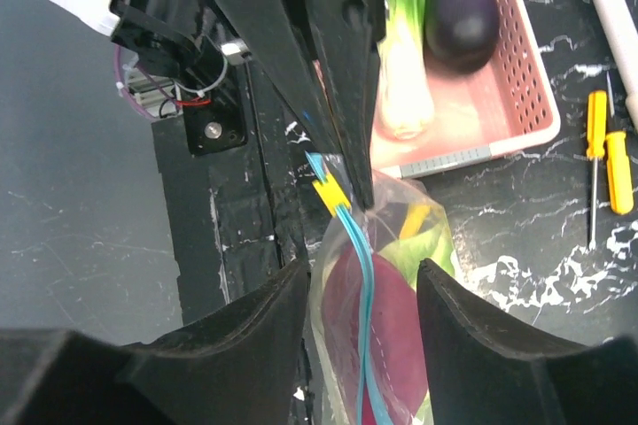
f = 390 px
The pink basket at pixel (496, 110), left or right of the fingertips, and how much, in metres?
Right 0.145m.
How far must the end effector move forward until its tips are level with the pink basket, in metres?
0.267m.
